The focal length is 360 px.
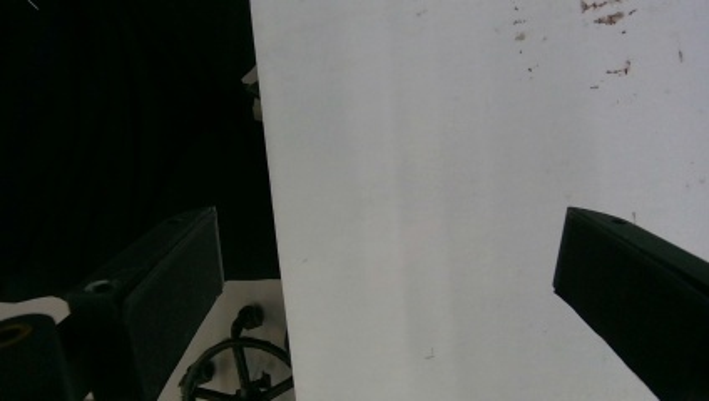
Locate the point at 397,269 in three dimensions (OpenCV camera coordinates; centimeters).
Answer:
(3.0, 4.8, 25.1)

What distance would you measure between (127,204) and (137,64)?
0.478ft

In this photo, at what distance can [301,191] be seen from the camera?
10.32 inches

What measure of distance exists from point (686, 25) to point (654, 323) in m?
0.25

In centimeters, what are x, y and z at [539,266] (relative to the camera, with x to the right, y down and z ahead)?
(12.1, 4.3, 23.6)

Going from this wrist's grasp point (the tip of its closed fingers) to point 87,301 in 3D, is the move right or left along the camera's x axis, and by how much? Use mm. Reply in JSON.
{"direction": "left", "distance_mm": 51}

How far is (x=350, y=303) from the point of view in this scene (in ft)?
0.84

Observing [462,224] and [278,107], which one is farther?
[278,107]

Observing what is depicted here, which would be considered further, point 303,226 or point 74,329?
point 303,226

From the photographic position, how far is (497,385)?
240 mm

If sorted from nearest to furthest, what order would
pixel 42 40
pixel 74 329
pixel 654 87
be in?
1. pixel 74 329
2. pixel 654 87
3. pixel 42 40

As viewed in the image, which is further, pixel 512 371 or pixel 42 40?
pixel 42 40

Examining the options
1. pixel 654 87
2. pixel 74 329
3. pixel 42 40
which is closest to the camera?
pixel 74 329

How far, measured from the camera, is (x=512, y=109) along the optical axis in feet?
0.78

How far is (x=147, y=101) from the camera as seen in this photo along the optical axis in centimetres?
37.6

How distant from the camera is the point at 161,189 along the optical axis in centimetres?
37.5

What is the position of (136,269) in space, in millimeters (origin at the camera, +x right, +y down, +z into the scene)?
(-39, 13, 65)

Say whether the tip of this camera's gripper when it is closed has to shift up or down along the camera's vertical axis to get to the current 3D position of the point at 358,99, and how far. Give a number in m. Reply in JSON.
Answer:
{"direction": "up", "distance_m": 0.077}

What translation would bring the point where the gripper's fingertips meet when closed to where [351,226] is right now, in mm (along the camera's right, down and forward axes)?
(-10, 12, 144)

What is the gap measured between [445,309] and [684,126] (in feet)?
0.61

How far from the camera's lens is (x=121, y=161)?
0.36 metres

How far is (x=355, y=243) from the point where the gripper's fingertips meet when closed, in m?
0.15

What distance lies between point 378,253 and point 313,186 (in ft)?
0.22

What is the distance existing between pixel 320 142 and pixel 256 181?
0.599 ft

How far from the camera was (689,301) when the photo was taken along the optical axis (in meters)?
0.06

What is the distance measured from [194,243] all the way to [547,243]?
0.735 feet

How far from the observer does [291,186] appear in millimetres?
263
